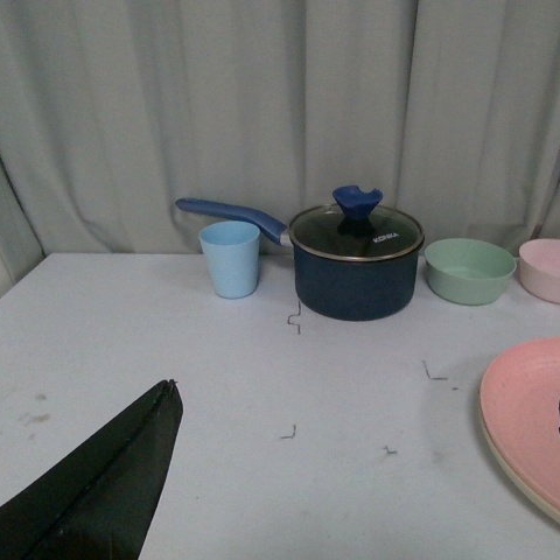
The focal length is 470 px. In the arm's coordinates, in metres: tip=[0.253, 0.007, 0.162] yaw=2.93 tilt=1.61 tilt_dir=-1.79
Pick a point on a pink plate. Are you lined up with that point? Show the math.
Pink plate: pixel (524, 382)
Where the gripper would land if lowered straight down: below the picture
Error right in the picture ≈ 0.197 m
Error up in the picture ≈ 0.277 m
Picture right, in the arm's axes = (cos(yaw), sin(yaw)) = (cos(2.93), sin(2.93)) = (-0.978, 0.210)
Picture up, in the arm's axes = (-sin(yaw), cos(yaw)) = (-0.210, -0.978)
Move = error right · picture right + error up · picture up = 0.197 · (-0.978, 0.210) + 0.277 · (-0.210, -0.978) = (-0.251, -0.230) m
New position = tip + move = (0.253, 0.007) + (-0.251, -0.230) = (0.002, -0.223) m
Length of the move = √((-0.251)² + (-0.230)²) = 0.340 m
Lined up (within 0.02 m)? 0.340 ≥ 0.02, so no
